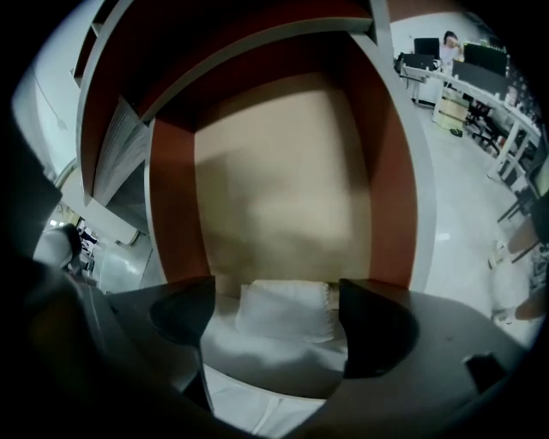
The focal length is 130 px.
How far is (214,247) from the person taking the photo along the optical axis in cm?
15.2

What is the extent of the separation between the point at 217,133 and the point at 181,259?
0.507 ft

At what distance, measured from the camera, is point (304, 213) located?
115 mm

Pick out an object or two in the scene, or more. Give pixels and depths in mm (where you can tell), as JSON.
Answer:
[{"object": "small white packet", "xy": [285, 313]}, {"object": "open drawer", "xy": [274, 181], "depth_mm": 119}]

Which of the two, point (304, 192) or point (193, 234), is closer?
point (304, 192)

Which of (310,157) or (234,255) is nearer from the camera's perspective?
(310,157)

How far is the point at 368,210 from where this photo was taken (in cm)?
9.9

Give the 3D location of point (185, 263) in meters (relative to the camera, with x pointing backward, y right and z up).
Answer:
(-0.132, -0.106, -0.059)

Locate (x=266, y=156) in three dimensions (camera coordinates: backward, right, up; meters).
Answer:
(-0.118, -0.007, 0.056)

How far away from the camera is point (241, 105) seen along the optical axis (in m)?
0.118

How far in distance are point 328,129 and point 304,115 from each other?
2.7 cm

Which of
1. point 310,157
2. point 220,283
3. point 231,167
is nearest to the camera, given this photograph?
point 310,157

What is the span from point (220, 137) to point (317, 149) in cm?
11.0

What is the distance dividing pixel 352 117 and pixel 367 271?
14.7 cm

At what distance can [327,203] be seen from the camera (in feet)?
0.357

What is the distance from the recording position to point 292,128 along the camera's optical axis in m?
0.108

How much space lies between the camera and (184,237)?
13.4 centimetres

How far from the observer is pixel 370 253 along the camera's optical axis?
0.335 feet
